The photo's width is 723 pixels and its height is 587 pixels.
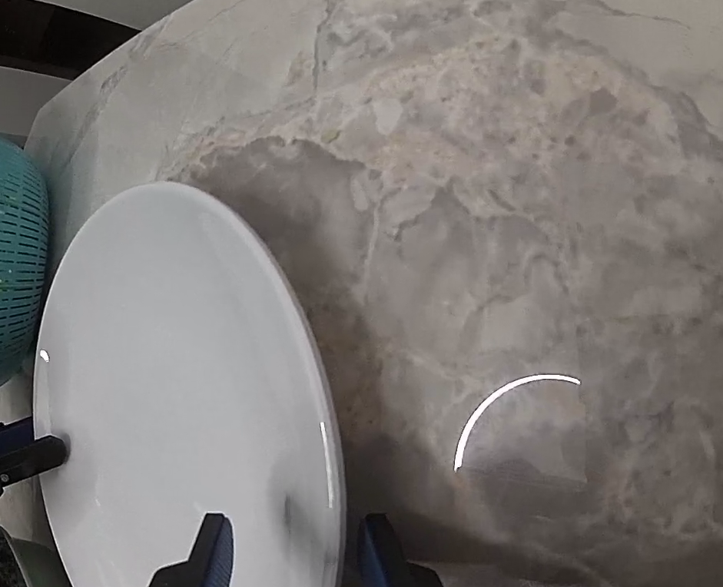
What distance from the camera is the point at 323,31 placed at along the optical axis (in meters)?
0.163

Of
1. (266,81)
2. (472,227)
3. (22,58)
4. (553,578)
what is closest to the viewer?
(553,578)

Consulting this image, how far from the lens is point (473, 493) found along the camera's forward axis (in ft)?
0.372

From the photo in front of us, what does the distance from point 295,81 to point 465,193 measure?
8.5cm

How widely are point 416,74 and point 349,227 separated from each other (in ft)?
0.182

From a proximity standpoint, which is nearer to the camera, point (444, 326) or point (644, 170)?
point (644, 170)

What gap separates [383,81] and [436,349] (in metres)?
0.088

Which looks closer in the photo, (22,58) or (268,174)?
(268,174)

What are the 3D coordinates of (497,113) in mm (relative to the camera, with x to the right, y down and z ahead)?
(39, -52, 123)

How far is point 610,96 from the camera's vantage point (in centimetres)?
10.5

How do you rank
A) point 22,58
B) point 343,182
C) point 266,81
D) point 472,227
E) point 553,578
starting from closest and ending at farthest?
point 553,578 → point 472,227 → point 343,182 → point 266,81 → point 22,58

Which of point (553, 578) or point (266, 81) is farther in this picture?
point (266, 81)

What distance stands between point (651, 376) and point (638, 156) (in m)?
0.053

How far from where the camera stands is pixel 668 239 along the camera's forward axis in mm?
95

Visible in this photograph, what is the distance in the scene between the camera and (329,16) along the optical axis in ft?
0.533

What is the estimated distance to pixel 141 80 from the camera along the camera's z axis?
0.245 m

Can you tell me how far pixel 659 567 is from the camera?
8.2 centimetres

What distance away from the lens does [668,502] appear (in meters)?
0.085

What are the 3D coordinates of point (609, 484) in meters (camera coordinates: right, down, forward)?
(0.061, 0.041, 0.094)

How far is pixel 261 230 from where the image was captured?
169 mm

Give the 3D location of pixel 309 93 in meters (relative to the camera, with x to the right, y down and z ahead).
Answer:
(-0.016, -0.075, 0.163)

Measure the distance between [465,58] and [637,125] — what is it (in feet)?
0.178

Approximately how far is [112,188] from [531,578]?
0.276m
